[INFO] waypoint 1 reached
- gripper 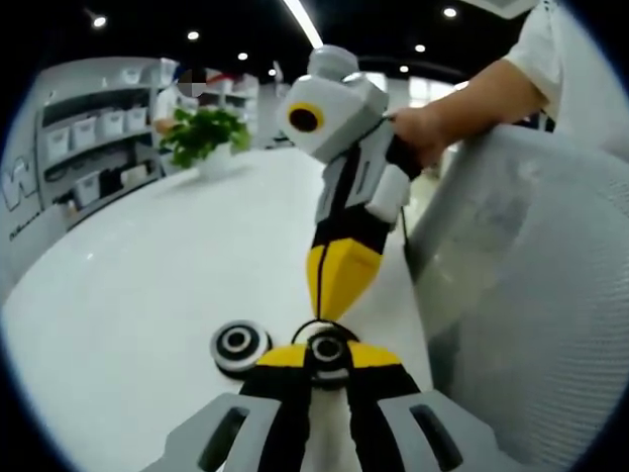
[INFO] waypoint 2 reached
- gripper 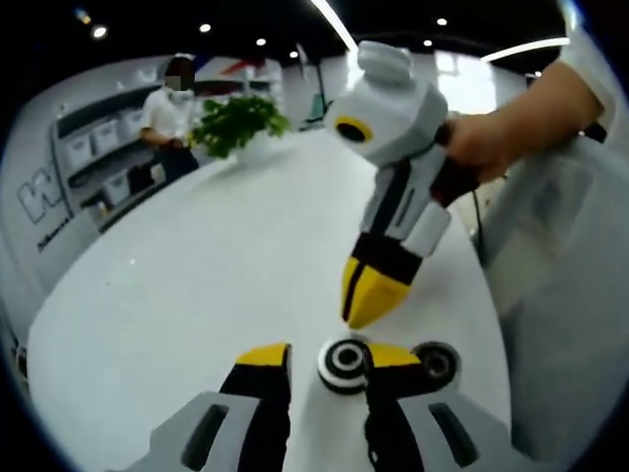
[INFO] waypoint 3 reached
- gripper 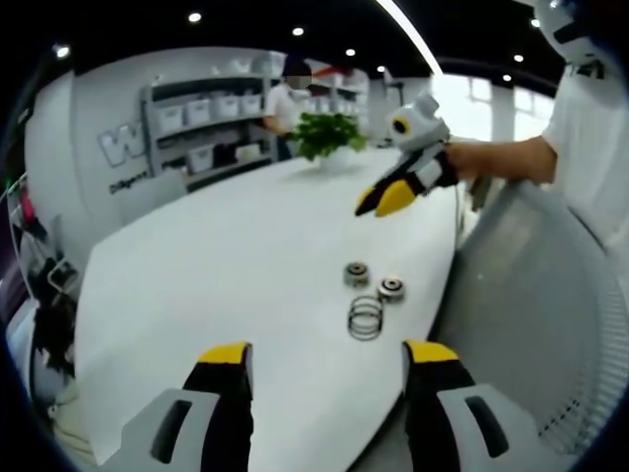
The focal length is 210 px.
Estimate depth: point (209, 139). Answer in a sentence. The camera is separated from point (209, 139) by 233.6 centimeters.
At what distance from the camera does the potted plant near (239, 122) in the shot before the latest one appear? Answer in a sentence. From the lens, the potted plant near (239, 122) in the shot before the latest one is about 62.3 centimeters away.
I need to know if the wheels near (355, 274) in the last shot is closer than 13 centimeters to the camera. no
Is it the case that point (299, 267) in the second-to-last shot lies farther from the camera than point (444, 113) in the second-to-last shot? yes
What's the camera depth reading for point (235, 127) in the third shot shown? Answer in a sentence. The distance between the lens and point (235, 127) in the third shot shown is 253.8 centimeters.
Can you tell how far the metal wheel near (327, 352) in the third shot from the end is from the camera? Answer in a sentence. The camera sees the metal wheel near (327, 352) in the third shot from the end at a depth of 12.0 centimeters.
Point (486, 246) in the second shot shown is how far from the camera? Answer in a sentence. The camera is separated from point (486, 246) in the second shot shown by 20.5 centimeters.
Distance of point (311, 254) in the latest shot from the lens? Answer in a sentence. The depth of point (311, 254) in the latest shot is 39.8 centimeters.
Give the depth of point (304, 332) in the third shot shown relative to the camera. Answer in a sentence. The depth of point (304, 332) in the third shot shown is 24.5 centimeters.
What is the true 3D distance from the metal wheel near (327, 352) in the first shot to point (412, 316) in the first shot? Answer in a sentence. As the crow flies, the metal wheel near (327, 352) in the first shot to point (412, 316) in the first shot is 8.5 centimeters.
